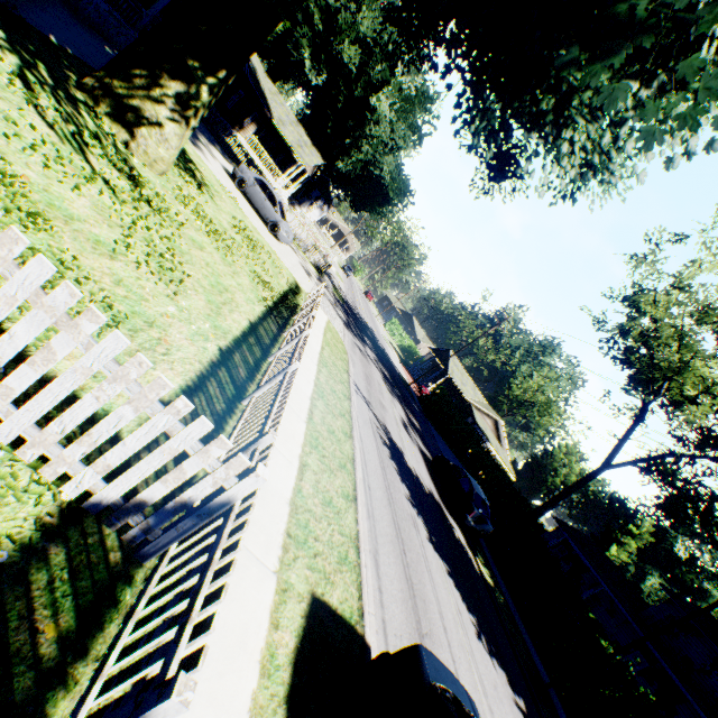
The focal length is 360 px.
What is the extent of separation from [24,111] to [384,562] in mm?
10984

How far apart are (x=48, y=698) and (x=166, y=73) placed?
40.8ft

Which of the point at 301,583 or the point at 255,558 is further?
the point at 301,583

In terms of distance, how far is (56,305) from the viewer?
8.49 ft

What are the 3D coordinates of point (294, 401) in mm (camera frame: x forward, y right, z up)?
(8625, -1550, -1011)

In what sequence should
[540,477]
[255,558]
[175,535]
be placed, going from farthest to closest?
[540,477] → [255,558] → [175,535]

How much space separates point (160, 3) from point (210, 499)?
71.1 ft

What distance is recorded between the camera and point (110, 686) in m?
2.29

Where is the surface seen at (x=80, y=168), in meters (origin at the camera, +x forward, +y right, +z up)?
(6.82, -5.30, 3.61)

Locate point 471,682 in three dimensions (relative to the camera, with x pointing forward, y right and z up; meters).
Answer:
(7.80, 2.45, -7.03)

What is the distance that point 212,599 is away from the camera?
92.6 inches

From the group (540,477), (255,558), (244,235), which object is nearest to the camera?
(255,558)

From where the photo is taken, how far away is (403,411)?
929 inches

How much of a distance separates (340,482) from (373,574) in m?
1.89

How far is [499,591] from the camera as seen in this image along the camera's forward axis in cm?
1511

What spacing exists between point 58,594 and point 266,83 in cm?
4548

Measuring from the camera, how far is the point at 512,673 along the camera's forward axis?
10469mm

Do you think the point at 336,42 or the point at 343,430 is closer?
the point at 343,430

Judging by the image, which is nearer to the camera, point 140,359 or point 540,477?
point 140,359

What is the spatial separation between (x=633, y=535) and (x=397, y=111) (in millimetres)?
65903

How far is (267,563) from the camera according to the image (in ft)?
15.1

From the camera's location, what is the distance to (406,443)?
17891 mm

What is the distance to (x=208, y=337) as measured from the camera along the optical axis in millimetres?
7102
